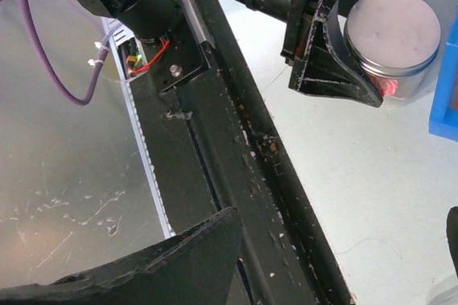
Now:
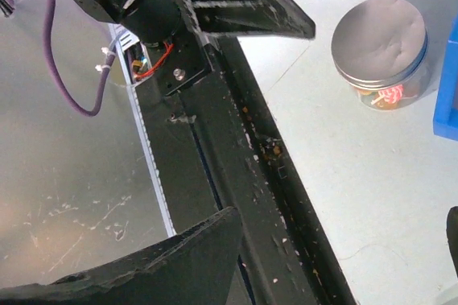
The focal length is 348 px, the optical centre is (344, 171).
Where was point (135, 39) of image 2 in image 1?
[130, 35]
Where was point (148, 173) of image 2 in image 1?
[142, 168]
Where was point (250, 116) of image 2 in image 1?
[247, 113]
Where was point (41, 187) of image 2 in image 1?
[29, 182]
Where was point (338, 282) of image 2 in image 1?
[334, 275]
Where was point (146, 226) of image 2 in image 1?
[141, 221]
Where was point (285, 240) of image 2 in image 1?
[282, 235]
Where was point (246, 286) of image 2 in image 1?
[243, 280]
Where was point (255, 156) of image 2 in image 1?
[252, 153]
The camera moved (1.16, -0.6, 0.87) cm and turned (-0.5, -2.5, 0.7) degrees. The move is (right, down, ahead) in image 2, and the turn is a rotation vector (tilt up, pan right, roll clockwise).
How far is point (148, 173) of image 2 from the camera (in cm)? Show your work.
Match in image 1: (142, 168)
Lens distortion: small
Without the rotation = (142, 168) rotated by (0.5, 2.5, -0.7) degrees = (162, 167)
Parallax in x = 162 - 148 = 14 px
Pixels from centre = 162 - 344 = -182 px
Depth = (focal length * move right - pixels from centre * move ahead) / parallax = (348 * 1.16 - (-182) * 0.87) / 14 = (403.68 - (-158.34)) / 14 = 562.02 / 14 = 40.1 cm
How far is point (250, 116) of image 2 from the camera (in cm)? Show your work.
Match in image 1: (247, 113)
Lens distortion: small
Without the rotation = (247, 113) rotated by (0.5, 2.5, -0.7) degrees = (262, 112)
Parallax in x = 262 - 250 = 12 px
Pixels from centre = 262 - 344 = -82 px
Depth = (focal length * move right - pixels from centre * move ahead) / parallax = (348 * 1.16 - (-82) * 0.87) / 12 = (403.68 - (-71.34)) / 12 = 475.02 / 12 = 39.6 cm
